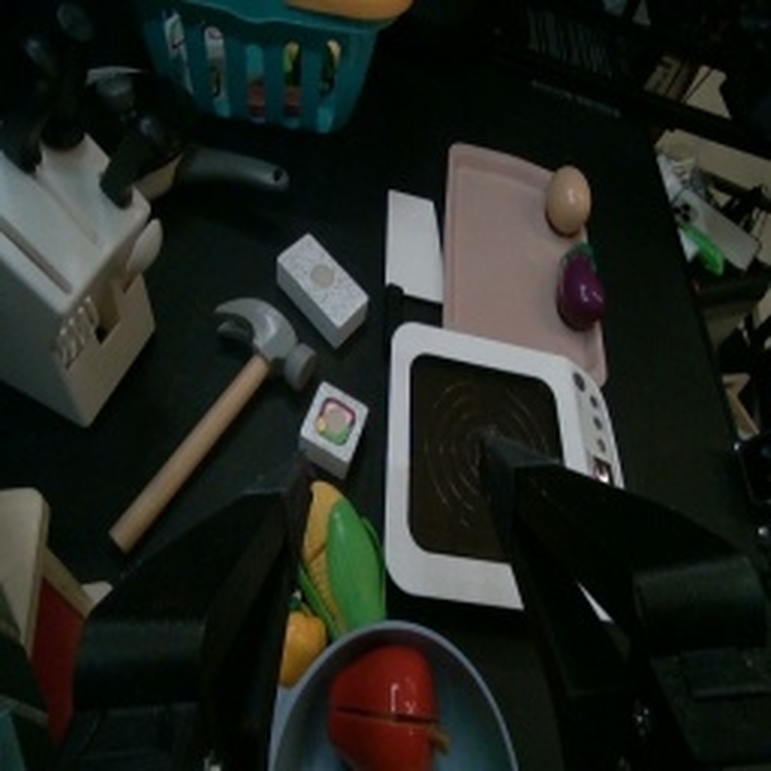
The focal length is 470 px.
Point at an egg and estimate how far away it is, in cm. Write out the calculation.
Location: (567, 200)
Edges: (546, 201), (591, 201)
Apparent span = 591 - 546 = 45 px
Physical span ≈ 4.2 cm
Distance from the camera = focal length * physical span / apparent span = 470 * 4.2 / 45 = 43.9 cm
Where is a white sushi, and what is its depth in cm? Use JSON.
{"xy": [323, 287], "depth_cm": 36.4}
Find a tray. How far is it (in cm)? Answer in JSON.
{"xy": [483, 212], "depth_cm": 46.8}
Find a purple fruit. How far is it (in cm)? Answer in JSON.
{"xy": [582, 290], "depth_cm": 40.9}
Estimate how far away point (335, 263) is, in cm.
37.6
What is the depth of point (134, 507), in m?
0.273
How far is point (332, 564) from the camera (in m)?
0.258
